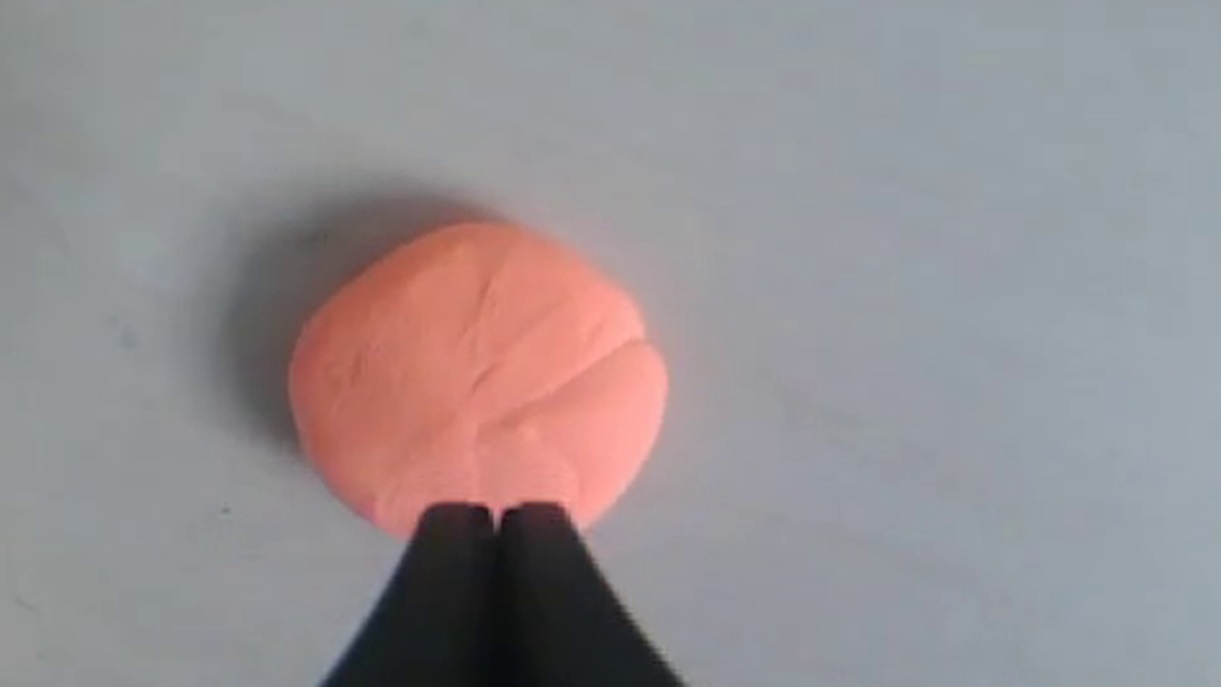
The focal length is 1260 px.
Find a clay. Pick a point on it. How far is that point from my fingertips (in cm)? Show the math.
Where the fingertips would meet: pixel (501, 600), depth ≈ 12.0 cm
Clay: pixel (484, 371), depth ≈ 17.0 cm
Ahead = object depth − fingertip depth = 17.0 − 12.0 = 5.0 cm
Right of the fingertips ≈ -0.2 cm
Down from the fingertips ≈ -1.7 cm
Total distance = √(ahead² + right² + down²) = √(5.0² + (-0.2)² + (-1.7)²) = 5.3 cm
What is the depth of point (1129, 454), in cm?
18.6
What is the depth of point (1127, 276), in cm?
18.0
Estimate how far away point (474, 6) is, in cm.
17.4
